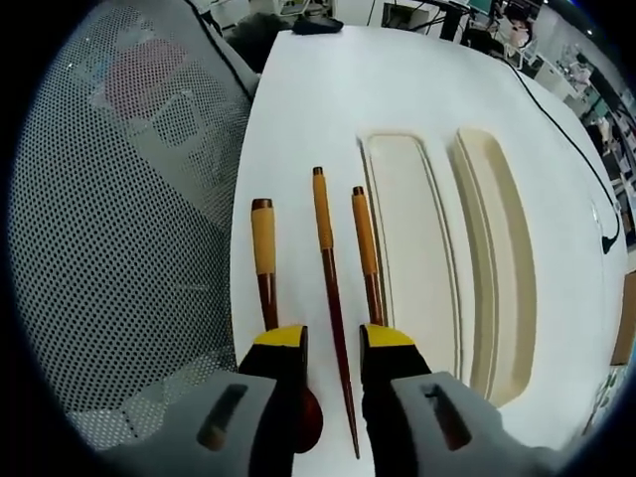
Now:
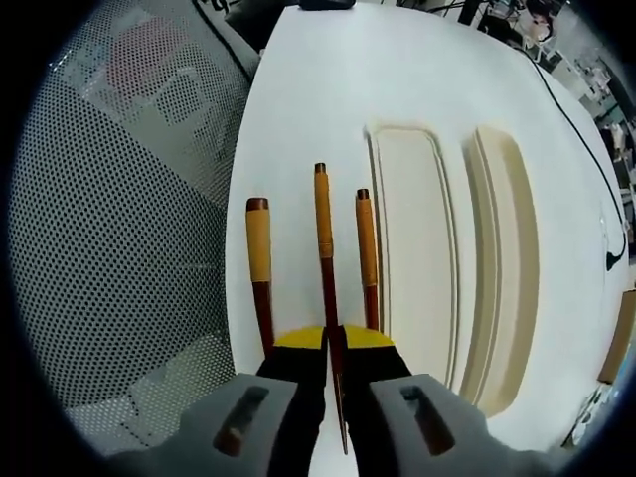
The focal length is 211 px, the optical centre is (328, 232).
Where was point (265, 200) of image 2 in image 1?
[269, 200]
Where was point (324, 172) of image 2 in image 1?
[321, 174]
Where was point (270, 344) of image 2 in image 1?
hidden
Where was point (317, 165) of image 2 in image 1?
[315, 169]
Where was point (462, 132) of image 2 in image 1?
[445, 134]
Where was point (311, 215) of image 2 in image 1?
[310, 216]
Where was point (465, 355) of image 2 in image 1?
[470, 346]
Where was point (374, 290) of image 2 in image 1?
[373, 283]
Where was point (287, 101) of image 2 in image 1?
[285, 116]
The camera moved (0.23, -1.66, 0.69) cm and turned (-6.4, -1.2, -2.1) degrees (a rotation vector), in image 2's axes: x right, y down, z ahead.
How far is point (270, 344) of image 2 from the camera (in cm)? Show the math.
In image 1: hidden, so can't triangulate
Estimated depth ≈ 11.7 cm
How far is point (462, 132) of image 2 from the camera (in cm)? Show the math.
In image 1: (445, 134)
Lens distortion: too large to triangulate
Estimated depth ≈ 14.5 cm
